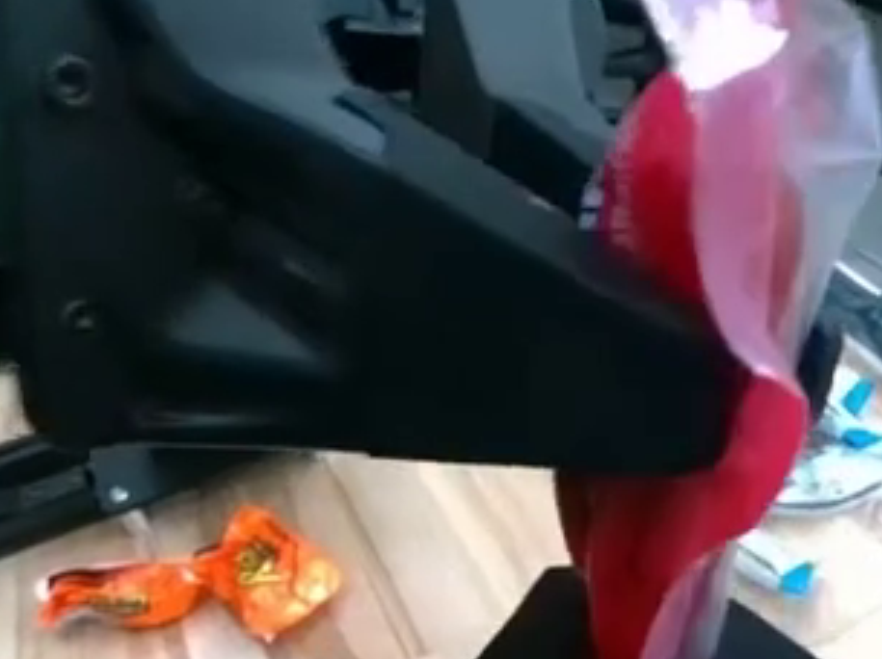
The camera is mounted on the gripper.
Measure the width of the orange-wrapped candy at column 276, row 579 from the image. Around 1.8 inches, I'd say.
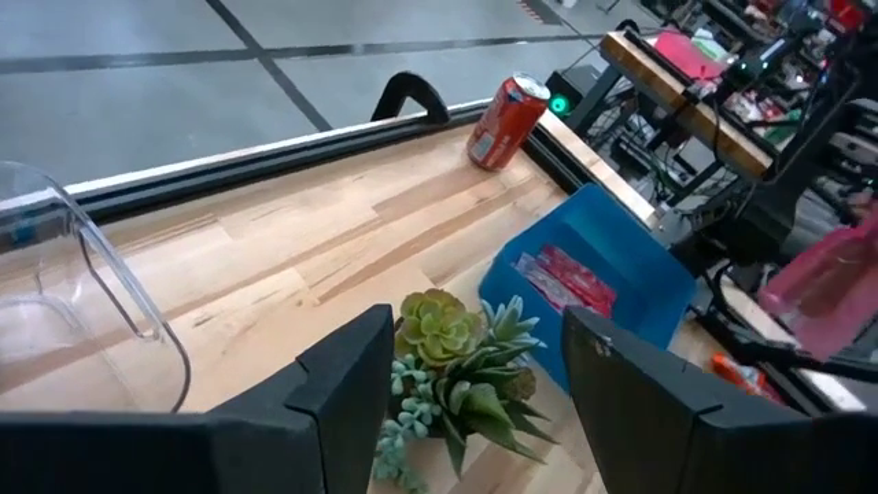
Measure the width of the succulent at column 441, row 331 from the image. Around 2.3 inches, I'd say.
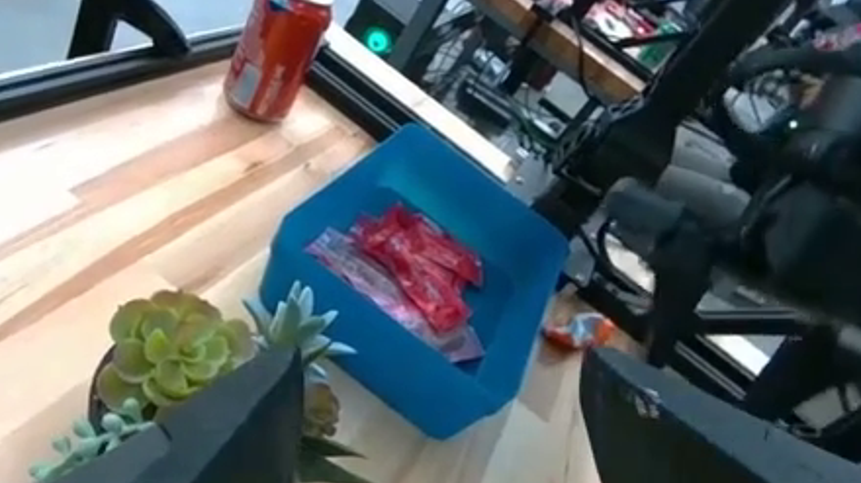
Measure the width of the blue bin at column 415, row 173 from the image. Around 7.5 inches, I'd say.
